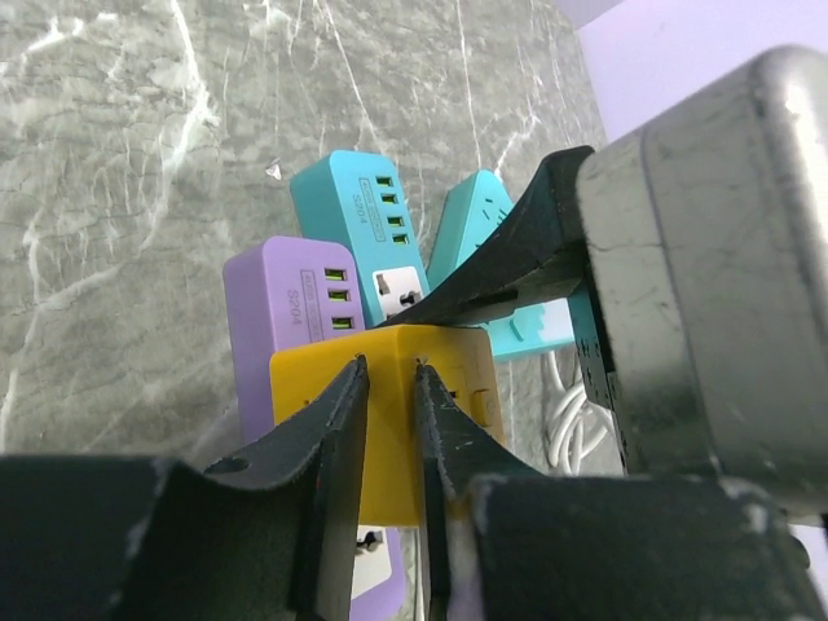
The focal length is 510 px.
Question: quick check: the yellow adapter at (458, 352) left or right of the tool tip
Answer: right

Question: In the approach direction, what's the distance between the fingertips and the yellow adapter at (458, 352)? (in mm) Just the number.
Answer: 17

